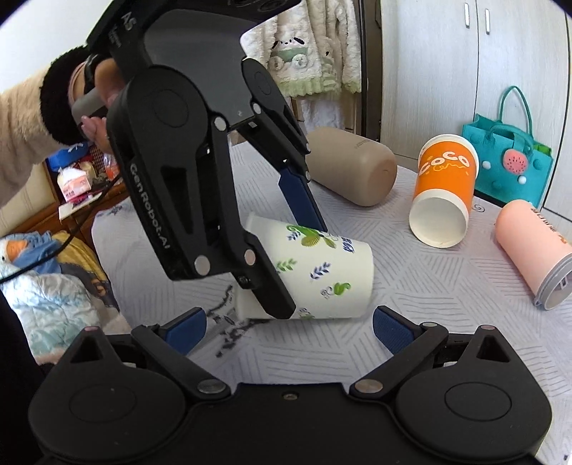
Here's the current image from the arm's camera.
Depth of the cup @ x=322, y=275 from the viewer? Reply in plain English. Maybe 14.5 centimetres.
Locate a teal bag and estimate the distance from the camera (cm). x=508, y=161, 49.9 centimetres
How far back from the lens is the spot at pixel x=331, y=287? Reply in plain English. I'd say 14.7 centimetres.
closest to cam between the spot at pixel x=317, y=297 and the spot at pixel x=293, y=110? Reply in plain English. It looks like the spot at pixel x=317, y=297 is nearer.
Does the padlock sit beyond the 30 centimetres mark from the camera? No padlock in view, so I can't say.
